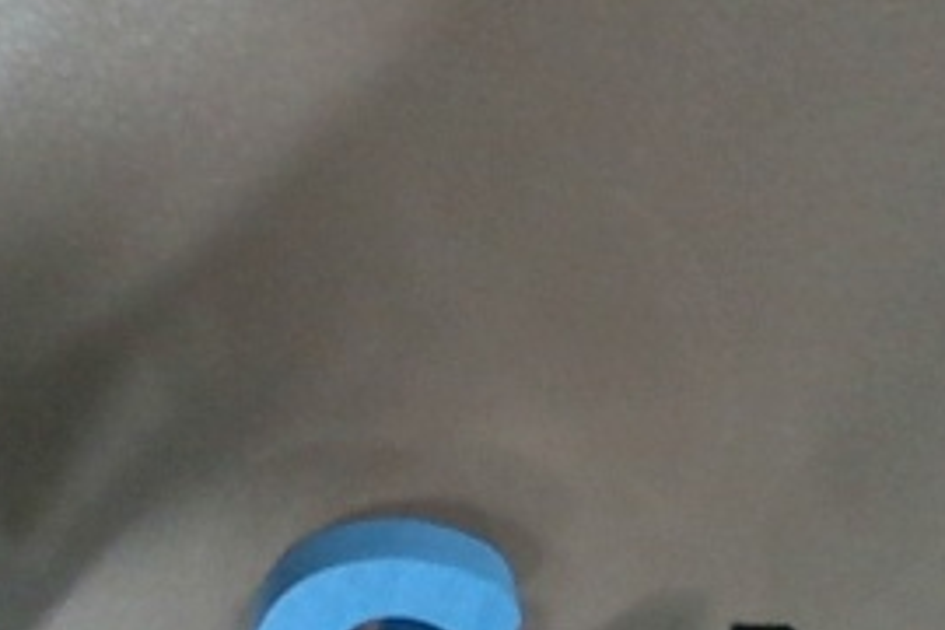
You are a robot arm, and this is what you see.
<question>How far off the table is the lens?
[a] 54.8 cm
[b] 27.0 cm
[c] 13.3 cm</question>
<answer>c</answer>
